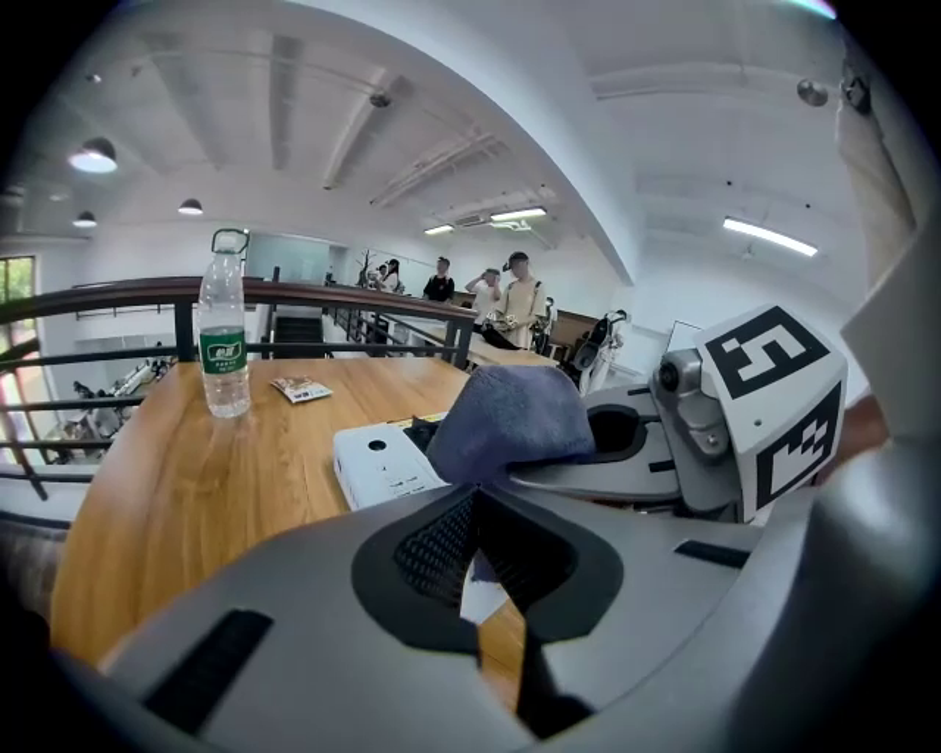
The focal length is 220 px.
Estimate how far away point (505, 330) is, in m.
1.94
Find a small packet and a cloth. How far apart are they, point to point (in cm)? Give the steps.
Small packet: at (296, 389), depth ≈ 42.7 cm
Cloth: at (510, 414), depth ≈ 11.1 cm
Gap across the image ≈ 41.3 cm
Depth gap = 42.7 - 11.1 = 31.6 cm
Straight-line distance = sqrt(gap across the image^2 + depth gap^2) = sqrt(41.3^2 + 31.6^2) = 52.0 cm
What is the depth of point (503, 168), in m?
2.71
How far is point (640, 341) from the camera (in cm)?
329.6
